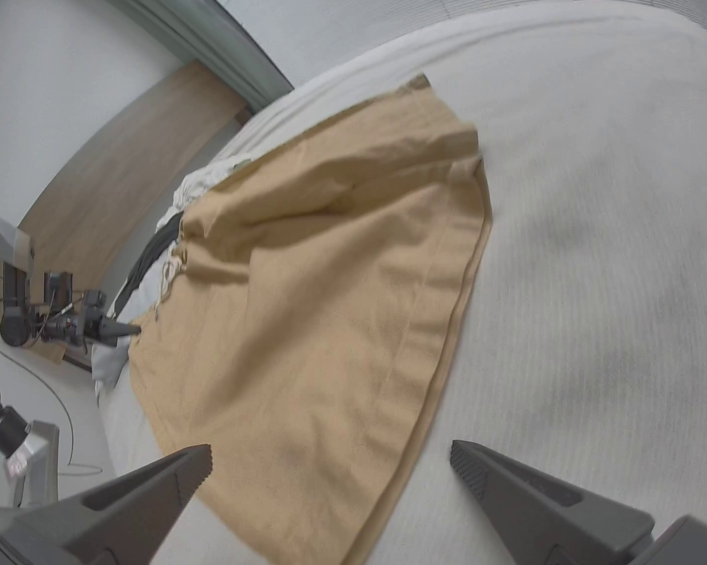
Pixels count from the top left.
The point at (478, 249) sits 126 mm from the camera.
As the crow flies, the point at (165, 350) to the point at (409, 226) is 315 mm.
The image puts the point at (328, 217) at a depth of 200 mm.
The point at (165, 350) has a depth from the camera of 268 mm.
